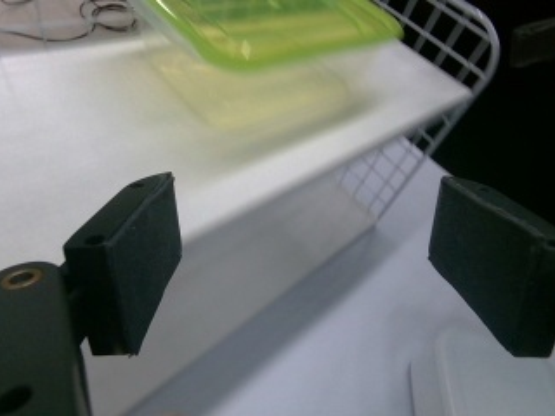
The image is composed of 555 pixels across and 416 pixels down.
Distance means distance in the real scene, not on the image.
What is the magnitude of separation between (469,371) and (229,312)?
0.688 feet

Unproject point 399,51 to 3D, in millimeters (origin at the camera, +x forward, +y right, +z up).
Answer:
(351, 115, 147)

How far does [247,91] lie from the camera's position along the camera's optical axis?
242mm

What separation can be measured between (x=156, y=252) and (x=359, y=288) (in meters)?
0.355

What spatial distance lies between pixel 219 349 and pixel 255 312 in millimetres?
45

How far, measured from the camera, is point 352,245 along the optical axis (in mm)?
449

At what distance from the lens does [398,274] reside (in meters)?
0.443

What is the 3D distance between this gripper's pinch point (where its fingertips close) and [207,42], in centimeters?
9.8

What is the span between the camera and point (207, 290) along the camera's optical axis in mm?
349

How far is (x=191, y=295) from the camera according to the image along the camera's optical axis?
0.342 m

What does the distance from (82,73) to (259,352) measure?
26.1 cm

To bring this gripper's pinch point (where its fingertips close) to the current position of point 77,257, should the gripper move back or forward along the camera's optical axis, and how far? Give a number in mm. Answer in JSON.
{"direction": "back", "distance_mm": 37}

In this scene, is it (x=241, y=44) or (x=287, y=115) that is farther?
(x=287, y=115)

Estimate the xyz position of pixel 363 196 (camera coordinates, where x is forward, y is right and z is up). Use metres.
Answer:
(0.511, 0.117, 0.015)

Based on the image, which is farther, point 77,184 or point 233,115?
point 233,115

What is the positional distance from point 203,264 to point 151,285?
28.2 centimetres

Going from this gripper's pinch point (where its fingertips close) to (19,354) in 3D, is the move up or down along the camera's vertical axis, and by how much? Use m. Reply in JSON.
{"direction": "down", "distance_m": 0.025}

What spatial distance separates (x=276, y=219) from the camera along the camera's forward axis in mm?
424

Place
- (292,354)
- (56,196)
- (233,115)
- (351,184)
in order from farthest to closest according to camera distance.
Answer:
1. (351,184)
2. (292,354)
3. (233,115)
4. (56,196)

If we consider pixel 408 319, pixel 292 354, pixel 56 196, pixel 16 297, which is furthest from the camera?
pixel 408 319

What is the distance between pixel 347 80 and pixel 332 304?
225 millimetres

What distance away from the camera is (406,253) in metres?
0.468

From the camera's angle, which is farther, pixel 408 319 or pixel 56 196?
pixel 408 319

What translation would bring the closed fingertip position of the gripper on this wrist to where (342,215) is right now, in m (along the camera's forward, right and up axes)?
(0.348, 0.073, -0.014)

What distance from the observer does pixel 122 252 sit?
0.246 feet

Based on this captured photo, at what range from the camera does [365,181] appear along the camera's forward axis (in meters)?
0.533

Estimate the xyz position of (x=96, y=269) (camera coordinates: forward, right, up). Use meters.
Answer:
(0.071, -0.034, -0.012)
